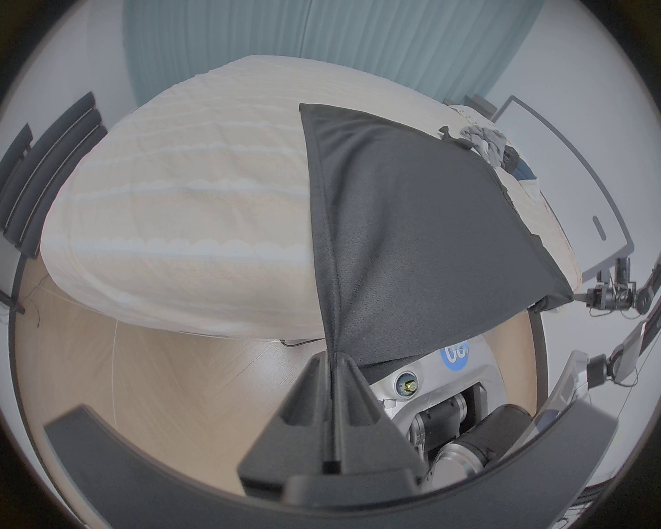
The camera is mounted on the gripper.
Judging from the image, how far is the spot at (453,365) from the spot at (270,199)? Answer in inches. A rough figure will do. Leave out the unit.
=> 18
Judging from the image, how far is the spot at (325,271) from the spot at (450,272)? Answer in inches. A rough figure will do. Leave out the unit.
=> 6
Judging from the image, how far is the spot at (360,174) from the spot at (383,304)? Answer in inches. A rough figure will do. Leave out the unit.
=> 6
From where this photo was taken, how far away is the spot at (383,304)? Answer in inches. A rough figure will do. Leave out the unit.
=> 6
